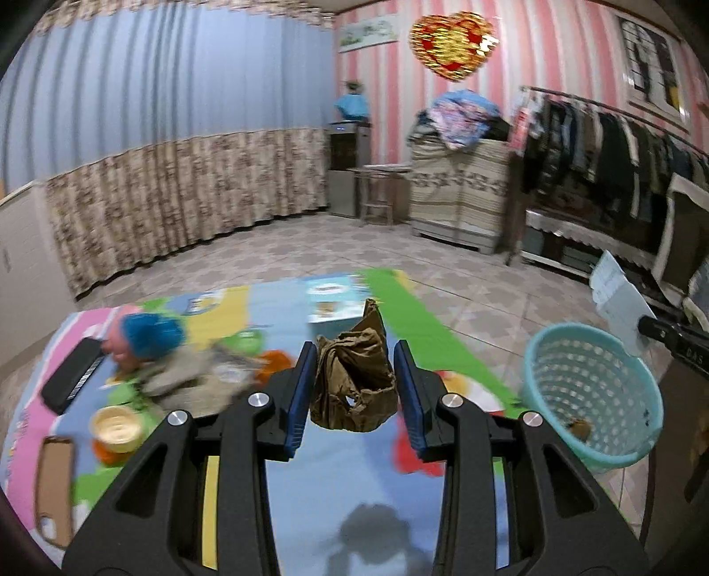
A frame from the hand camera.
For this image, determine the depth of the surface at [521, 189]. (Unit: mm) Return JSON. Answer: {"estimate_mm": 1760}
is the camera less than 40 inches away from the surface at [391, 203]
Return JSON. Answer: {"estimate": false}
